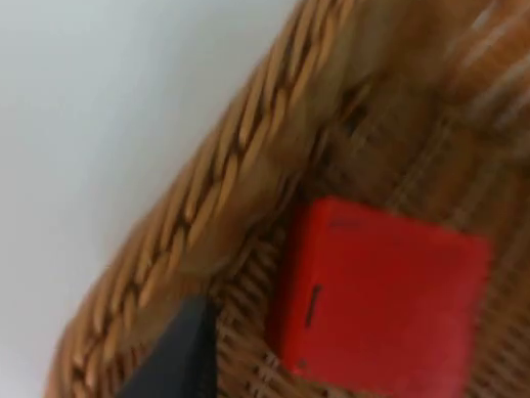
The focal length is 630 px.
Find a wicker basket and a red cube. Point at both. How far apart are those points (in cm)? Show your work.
Wicker basket: at (400, 96), depth ≈ 23.2 cm
Red cube: at (373, 313), depth ≈ 18.0 cm
Gap in the image plane ≈ 7.1 cm
Depth gap = 23.2 - 18.0 = 5.2 cm
Distance = √(gap in the image plane² + depth gap²) = √(7.1² + 5.2²) = 8.8 cm
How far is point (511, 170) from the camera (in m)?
0.237
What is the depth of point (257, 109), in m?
0.176
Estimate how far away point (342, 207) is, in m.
0.182
